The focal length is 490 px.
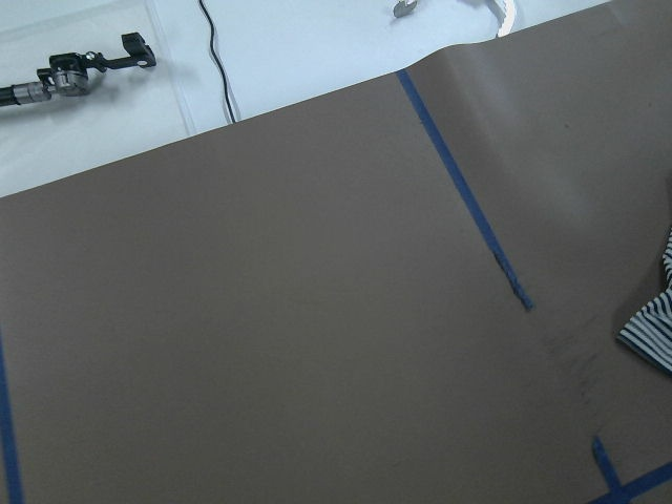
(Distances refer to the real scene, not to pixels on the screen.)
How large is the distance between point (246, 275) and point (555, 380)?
0.26 metres

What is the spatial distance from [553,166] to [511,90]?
0.09m

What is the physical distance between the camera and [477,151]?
448 mm

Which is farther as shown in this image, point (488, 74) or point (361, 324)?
point (488, 74)

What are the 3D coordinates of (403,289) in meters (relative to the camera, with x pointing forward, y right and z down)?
(0.404, 0.056, 0.028)

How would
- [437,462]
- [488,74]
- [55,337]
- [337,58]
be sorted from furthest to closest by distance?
[337,58]
[488,74]
[55,337]
[437,462]

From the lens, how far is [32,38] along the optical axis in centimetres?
61.0

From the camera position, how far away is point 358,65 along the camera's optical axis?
606 millimetres

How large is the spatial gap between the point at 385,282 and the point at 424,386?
8.8 centimetres

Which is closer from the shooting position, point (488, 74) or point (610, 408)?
point (610, 408)

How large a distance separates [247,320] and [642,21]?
501mm

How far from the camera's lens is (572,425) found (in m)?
0.37

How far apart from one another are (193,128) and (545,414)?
465mm

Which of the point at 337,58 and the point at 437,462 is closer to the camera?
the point at 437,462

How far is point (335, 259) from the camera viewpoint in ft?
1.35

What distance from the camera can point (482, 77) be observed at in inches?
18.72

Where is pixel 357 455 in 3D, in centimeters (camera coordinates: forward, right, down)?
(36.0, 1.5, 14.8)

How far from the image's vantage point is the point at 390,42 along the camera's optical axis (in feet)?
2.03

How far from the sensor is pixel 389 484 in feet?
1.16

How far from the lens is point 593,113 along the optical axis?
1.524 feet

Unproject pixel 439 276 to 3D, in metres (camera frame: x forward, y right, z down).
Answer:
(0.408, 0.086, 0.018)

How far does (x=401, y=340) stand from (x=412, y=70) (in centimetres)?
26.3

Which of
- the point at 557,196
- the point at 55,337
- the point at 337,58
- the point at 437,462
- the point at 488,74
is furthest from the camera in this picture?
the point at 337,58
